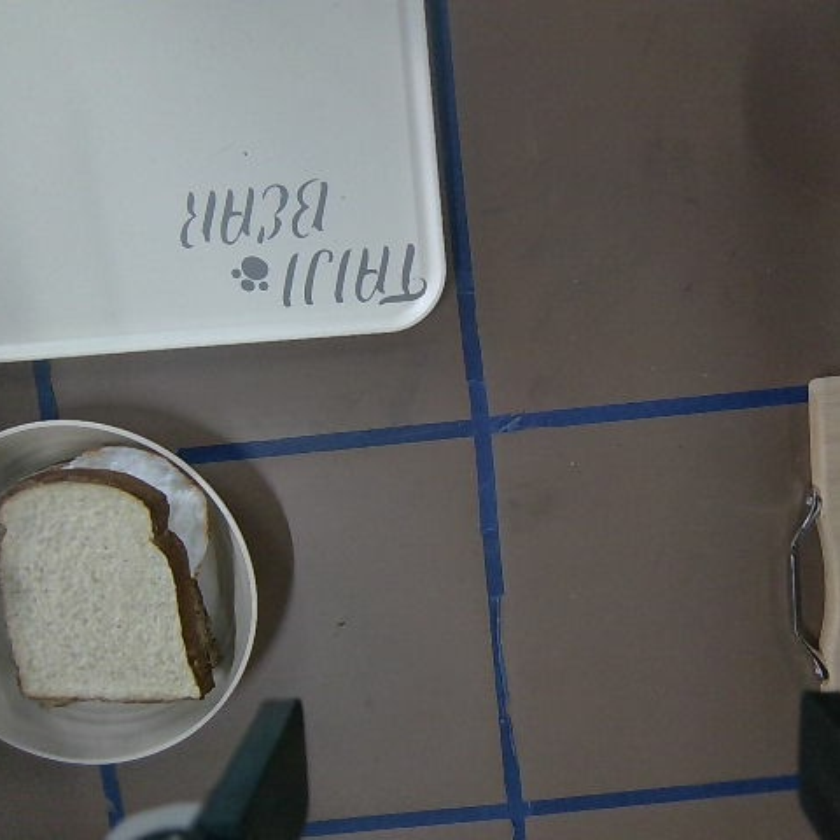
Q1. Check: the bread @ column 100, row 594 lies to the left of the end effector? True or false?
A1. true

Q2. gripper pushed 50 cm where it points... still short of the bread @ column 100, row 594? True or false?
A2. false

Q3. Which way, and how far, should the hand shift sideways to be centered on the plate @ column 81, row 734? Report lengths in cm. Answer in a sentence.
A3. That's 25.1 cm to the left.

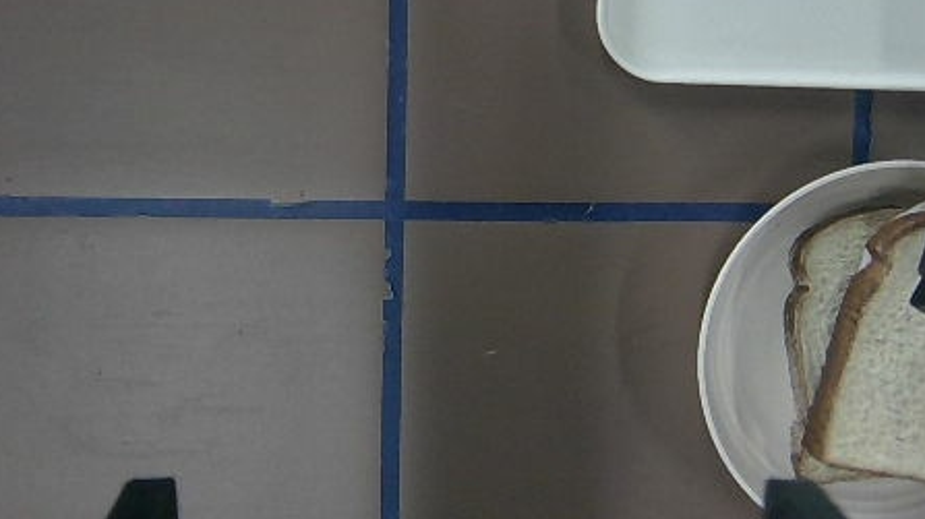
Q4. Check: the bread @ column 913, row 404 lies to the left of the end effector? True or false?
A4. false

Q5. gripper pushed 70 cm where it points... still short of the bread @ column 913, row 404? True or false?
A5. false

Q6. Which way, and how far, should the hand shift sideways to be centered on the plate @ column 905, row 517? Report lengths in cm. Answer in a sentence.
A6. That's 25.1 cm to the right.

